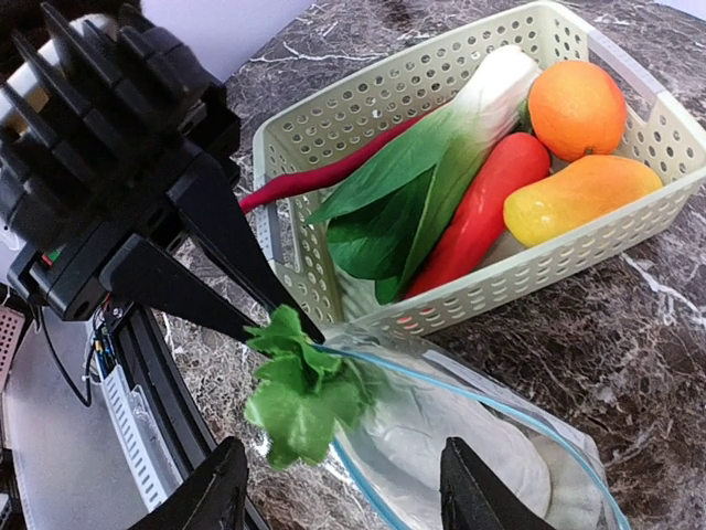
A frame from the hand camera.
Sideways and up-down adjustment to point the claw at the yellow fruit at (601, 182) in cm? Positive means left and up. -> [-15.8, 5.1]
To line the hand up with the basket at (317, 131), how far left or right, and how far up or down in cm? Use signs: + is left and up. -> [2.5, 5.5]
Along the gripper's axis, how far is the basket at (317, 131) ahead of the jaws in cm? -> 29.1
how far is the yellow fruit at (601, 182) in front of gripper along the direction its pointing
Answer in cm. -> 13.3
